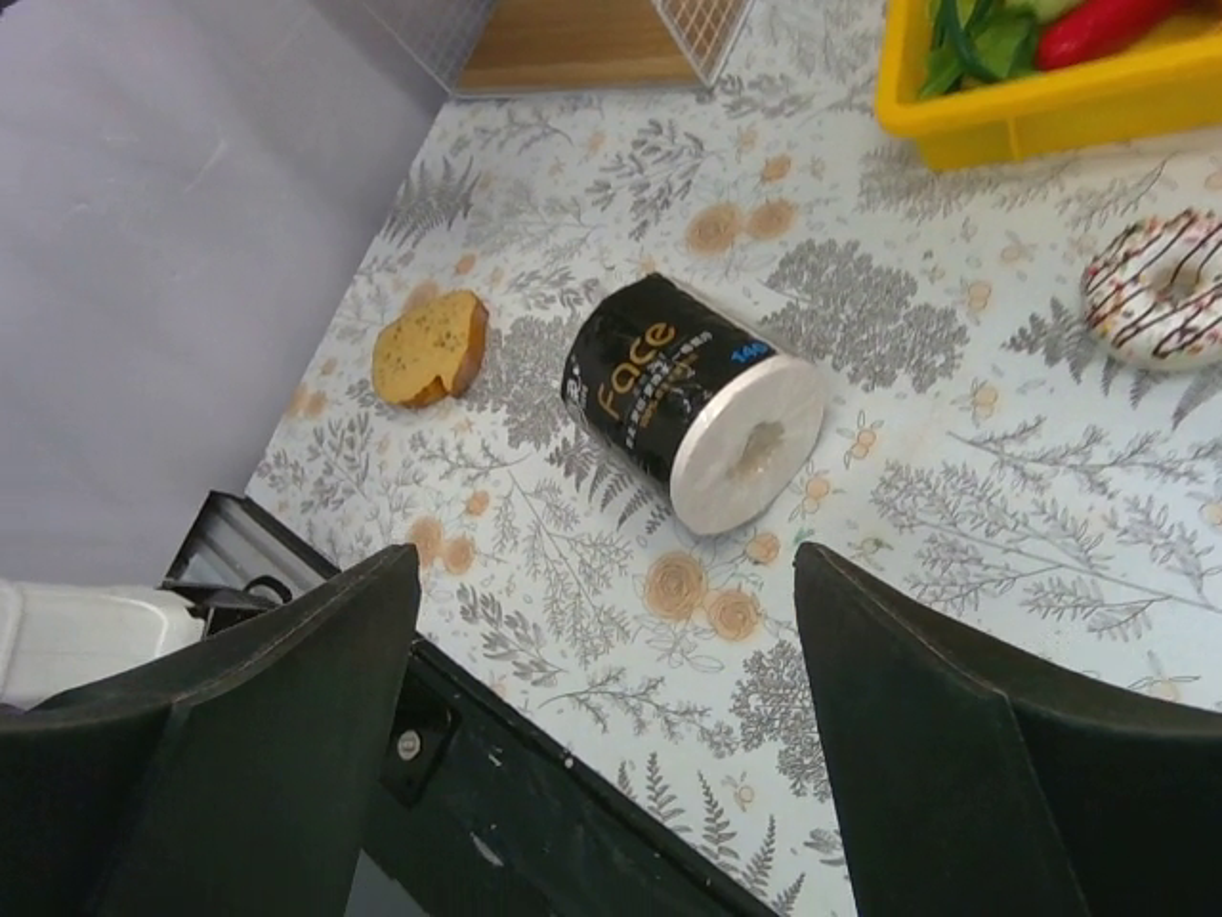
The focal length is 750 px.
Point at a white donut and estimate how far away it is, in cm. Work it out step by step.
Pixel: (1152, 287)
Edges: (1152, 220), (1152, 367)
Span in pixels = 367 - 220 = 147 px
Physical span ≈ 6.5 cm
Depth = focal length × physical span / span in pixels = 750 × 6.5 / 147 = 33.2 cm
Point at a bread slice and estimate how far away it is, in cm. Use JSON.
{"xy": [430, 352], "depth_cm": 58.1}
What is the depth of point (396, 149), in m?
0.749
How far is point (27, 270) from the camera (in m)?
0.565
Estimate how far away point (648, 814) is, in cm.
40.0
